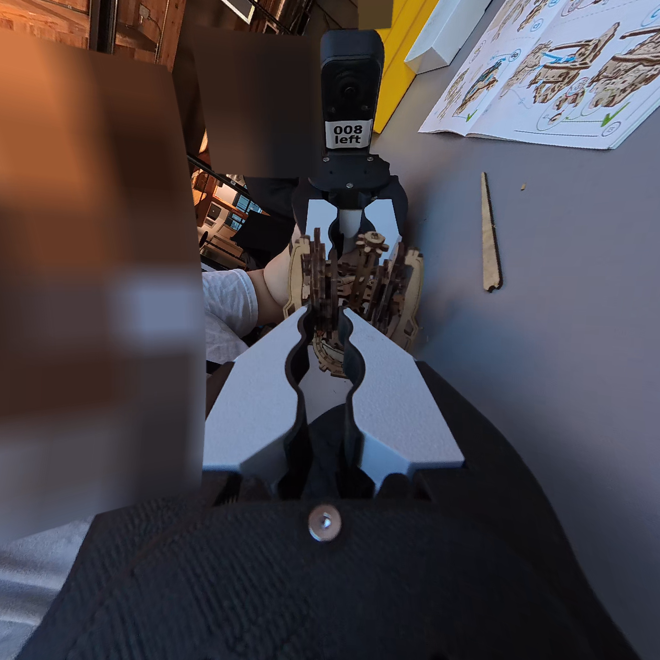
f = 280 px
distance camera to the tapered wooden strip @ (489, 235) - 15.9 centimeters
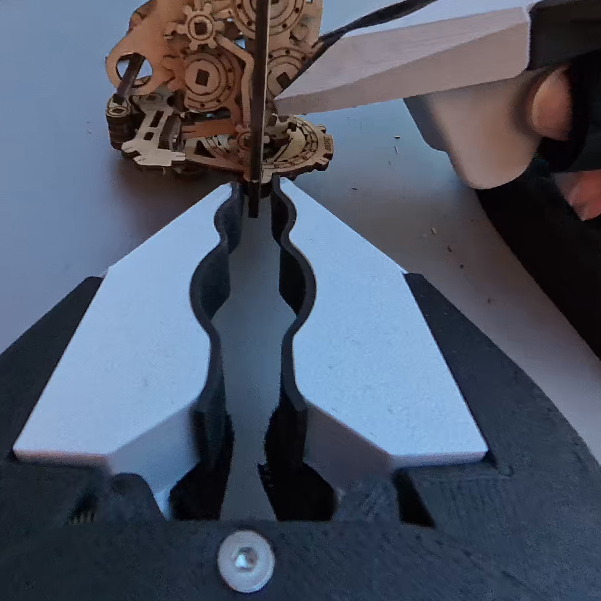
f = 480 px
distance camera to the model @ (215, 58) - 12.1 centimeters
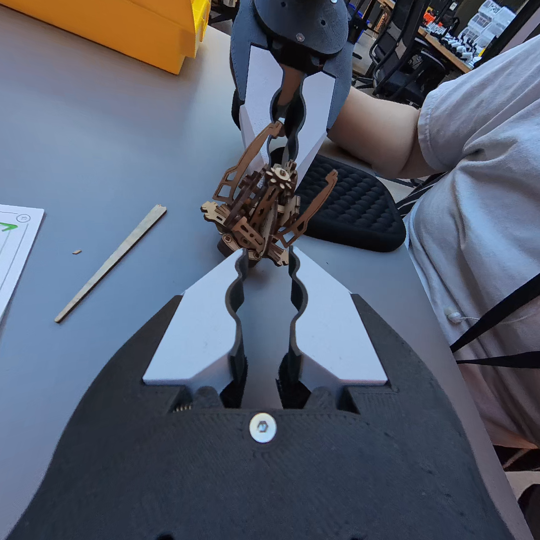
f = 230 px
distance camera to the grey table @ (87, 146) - 18.9 centimeters
